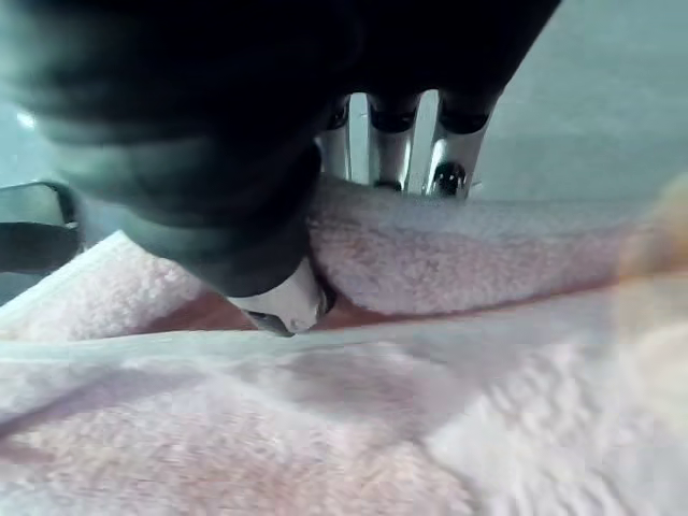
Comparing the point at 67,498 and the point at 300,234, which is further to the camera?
the point at 67,498

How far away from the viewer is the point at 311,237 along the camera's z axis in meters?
0.084

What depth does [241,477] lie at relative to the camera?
0.340ft

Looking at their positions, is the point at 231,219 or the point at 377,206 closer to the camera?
the point at 231,219

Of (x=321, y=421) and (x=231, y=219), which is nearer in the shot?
(x=231, y=219)

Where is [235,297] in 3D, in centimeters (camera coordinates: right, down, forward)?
(-2.2, 0.6, 7.4)

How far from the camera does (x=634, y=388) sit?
0.119 m

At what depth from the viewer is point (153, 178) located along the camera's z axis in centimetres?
4.4

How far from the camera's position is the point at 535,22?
103 mm

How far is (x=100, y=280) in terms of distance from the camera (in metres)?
0.092

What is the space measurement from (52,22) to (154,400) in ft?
0.338

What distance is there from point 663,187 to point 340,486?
242 mm

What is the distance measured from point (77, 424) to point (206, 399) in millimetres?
43

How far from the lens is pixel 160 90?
35mm

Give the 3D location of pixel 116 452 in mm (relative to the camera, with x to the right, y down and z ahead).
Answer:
(-69, 58, 101)

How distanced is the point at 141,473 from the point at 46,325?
54 millimetres

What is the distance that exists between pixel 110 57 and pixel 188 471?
113 millimetres

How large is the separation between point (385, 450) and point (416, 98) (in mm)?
101

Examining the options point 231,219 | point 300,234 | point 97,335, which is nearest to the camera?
point 231,219

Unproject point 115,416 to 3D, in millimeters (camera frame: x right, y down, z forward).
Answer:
(-69, 47, 103)

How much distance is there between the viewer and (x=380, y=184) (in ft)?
0.365

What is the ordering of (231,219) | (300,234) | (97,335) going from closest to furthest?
1. (231,219)
2. (300,234)
3. (97,335)

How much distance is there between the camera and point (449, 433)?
9.9cm
